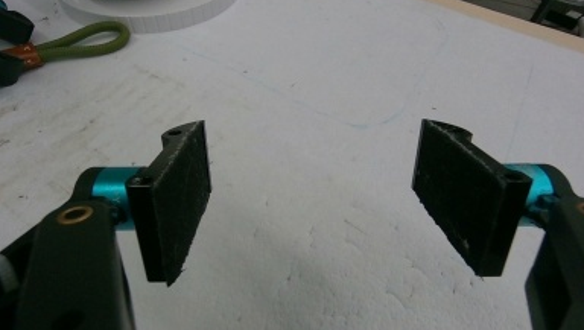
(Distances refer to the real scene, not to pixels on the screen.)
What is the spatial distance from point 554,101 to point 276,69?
0.677ft

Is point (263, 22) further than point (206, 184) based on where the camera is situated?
Yes

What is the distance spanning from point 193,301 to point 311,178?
88 mm

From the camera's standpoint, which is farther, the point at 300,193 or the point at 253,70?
the point at 253,70

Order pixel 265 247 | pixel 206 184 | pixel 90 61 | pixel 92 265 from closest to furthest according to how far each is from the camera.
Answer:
pixel 92 265 < pixel 206 184 < pixel 265 247 < pixel 90 61

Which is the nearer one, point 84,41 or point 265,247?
point 265,247

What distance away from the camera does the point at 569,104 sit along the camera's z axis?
243 millimetres

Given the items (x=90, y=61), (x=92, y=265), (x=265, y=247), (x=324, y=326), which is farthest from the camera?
(x=90, y=61)

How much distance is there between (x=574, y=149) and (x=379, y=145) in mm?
127

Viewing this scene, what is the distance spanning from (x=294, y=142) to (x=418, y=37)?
6.59 inches

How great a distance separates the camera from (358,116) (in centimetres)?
22.4

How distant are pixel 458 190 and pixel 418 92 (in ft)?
0.562

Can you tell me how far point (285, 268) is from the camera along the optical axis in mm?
158

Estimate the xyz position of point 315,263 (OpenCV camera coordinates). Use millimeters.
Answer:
(11, 48, 160)

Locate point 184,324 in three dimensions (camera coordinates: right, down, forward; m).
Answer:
(-0.046, 0.068, 0.141)

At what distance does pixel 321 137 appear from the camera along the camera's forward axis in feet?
0.689

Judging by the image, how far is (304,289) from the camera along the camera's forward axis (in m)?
0.153

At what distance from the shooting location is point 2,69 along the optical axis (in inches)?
8.37

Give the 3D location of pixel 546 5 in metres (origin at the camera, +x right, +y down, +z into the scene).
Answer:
(0.652, -0.409, 0.849)

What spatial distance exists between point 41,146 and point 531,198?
0.781 feet

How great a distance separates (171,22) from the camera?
0.893 feet

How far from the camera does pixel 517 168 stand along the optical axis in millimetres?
84

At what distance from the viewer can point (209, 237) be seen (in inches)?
6.51
